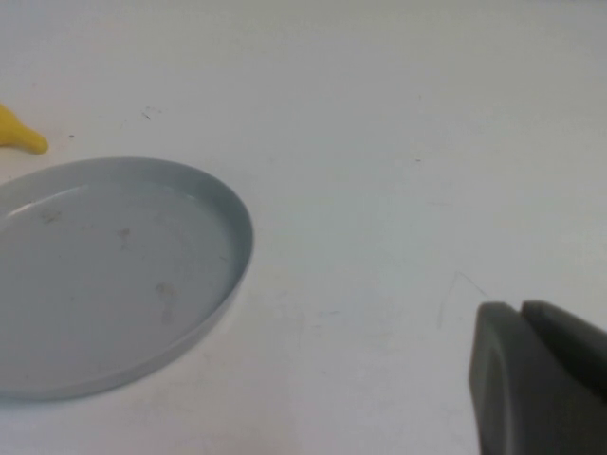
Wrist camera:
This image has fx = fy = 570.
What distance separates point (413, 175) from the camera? 0.419 m
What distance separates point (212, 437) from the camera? 0.258 m
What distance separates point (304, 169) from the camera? 0.426 m
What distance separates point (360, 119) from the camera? 0.484 m
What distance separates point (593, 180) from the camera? 0.414 m
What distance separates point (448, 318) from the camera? 0.313 m
